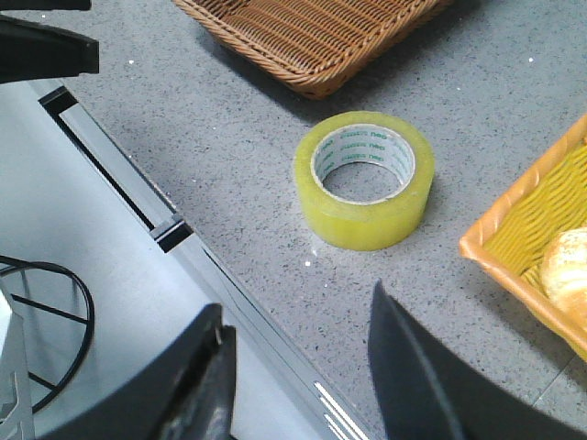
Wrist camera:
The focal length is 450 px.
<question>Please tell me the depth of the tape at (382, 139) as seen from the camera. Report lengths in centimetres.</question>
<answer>It's roughly 38.4 cm from the lens.</answer>
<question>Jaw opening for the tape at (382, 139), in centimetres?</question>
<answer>Looks like 10.3 cm.</answer>
